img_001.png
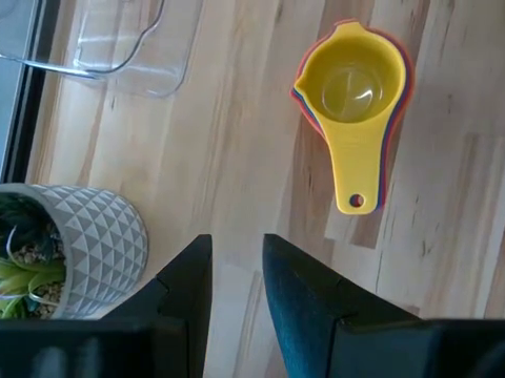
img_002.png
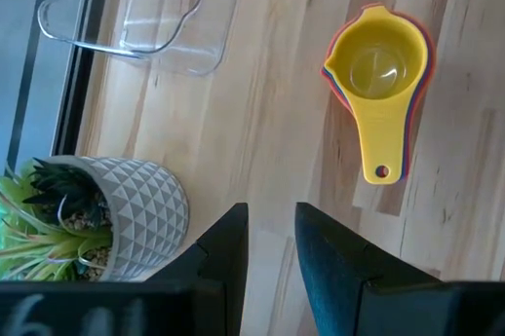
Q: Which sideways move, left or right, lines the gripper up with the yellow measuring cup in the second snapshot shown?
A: right
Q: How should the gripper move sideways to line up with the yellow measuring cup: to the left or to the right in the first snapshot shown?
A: right
